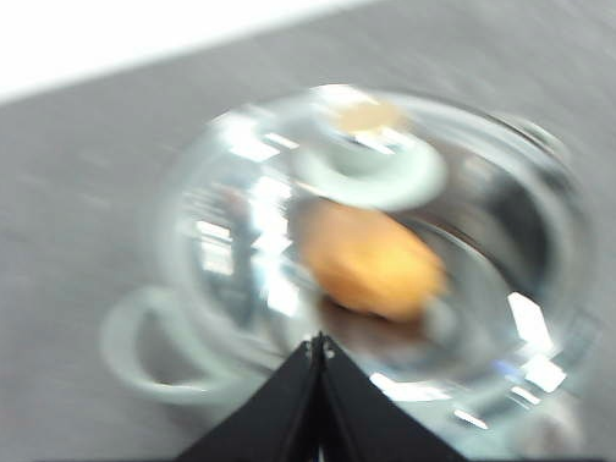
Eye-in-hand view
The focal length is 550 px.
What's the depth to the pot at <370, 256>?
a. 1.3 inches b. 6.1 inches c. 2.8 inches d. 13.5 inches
d. 13.5 inches
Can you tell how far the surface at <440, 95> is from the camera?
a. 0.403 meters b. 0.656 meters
b. 0.656 meters
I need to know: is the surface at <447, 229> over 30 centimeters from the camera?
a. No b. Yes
b. Yes
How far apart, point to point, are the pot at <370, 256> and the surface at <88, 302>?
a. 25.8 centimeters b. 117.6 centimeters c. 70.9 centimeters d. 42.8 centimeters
a. 25.8 centimeters
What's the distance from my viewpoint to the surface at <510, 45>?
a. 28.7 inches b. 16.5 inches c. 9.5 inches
a. 28.7 inches
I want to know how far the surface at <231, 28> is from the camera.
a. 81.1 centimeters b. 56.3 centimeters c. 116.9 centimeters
a. 81.1 centimeters
